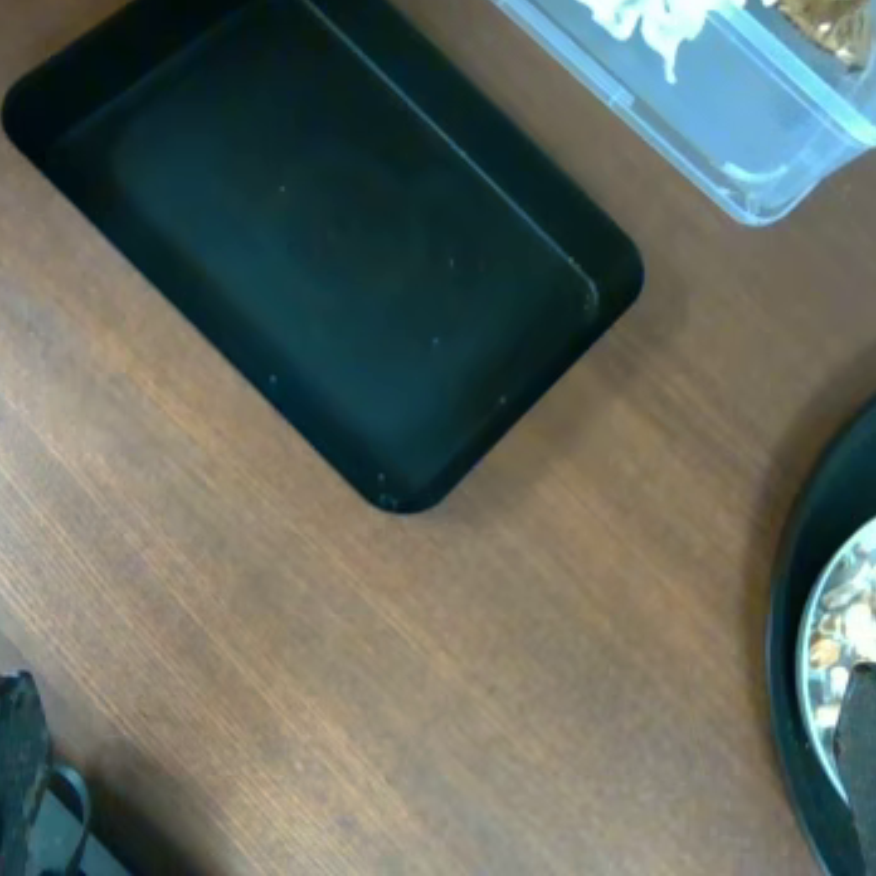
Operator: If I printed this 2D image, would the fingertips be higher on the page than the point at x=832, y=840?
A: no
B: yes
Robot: B
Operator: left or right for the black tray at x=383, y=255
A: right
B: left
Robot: B
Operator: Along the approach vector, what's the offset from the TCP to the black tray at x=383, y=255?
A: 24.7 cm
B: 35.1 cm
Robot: B
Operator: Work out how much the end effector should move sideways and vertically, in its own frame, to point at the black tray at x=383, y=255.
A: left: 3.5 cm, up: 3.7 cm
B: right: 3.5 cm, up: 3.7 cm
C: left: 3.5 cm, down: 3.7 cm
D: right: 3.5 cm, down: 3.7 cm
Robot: C
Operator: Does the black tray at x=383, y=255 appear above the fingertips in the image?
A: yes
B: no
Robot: A
